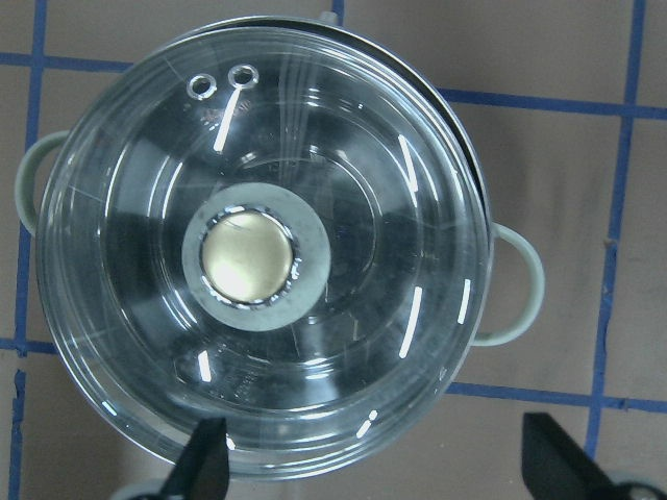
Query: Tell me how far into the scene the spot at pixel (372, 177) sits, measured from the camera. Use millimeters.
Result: 311 millimeters
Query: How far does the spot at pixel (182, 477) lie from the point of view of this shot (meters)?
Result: 0.113 meters
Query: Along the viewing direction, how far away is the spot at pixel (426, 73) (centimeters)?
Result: 39.0 centimeters
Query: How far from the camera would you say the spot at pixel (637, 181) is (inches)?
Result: 15.3 inches
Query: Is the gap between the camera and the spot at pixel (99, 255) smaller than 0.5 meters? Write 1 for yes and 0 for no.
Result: 1
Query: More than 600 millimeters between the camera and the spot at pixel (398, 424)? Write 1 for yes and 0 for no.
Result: 0
